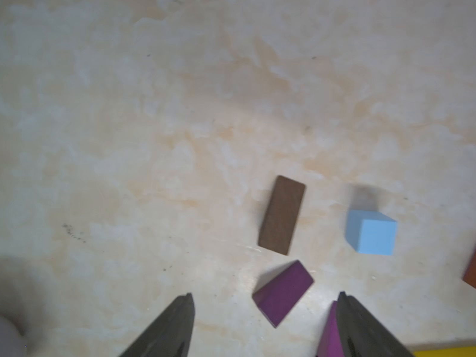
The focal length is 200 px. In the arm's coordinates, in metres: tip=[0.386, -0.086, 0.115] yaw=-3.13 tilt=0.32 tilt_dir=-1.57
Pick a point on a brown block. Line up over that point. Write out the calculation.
Brown block: at (279, 222)
Where the gripper would land: (258, 230)
Offset right in the image ≈ 0.019 m
Offset up in the image ≈ 0.007 m
Image right, in the arm's axes = (cos(yaw), sin(yaw)) = (cos(-3.13), sin(-3.13)) = (-1.000, -0.012)
Image up, in the arm's axes = (-sin(yaw), cos(yaw)) = (0.012, -1.000)
Move = offset right × image right + offset up × image up = 0.019 × (-1.000, -0.012) + 0.007 × (0.012, -1.000) = (-0.019, -0.007) m
New position = tip + move = (0.386, -0.086) + (-0.019, -0.007) = (0.367, -0.093) m
Distance to move = √((-0.019)² + (-0.007)²) = 0.02025 m
Lined up already (within 0.02 m)? 0.02025 ≥ 0.02, so no
